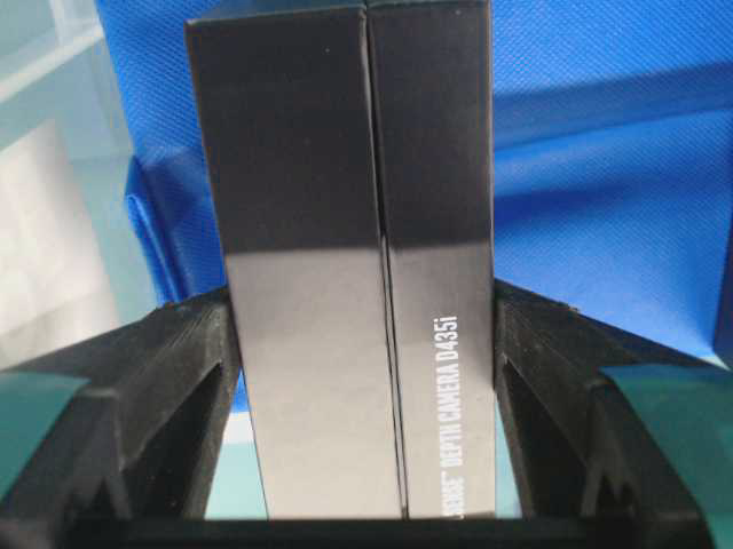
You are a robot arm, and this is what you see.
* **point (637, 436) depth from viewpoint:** 9 centimetres
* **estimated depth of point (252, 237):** 14 centimetres
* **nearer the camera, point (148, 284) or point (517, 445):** point (517, 445)
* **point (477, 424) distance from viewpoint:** 15 centimetres
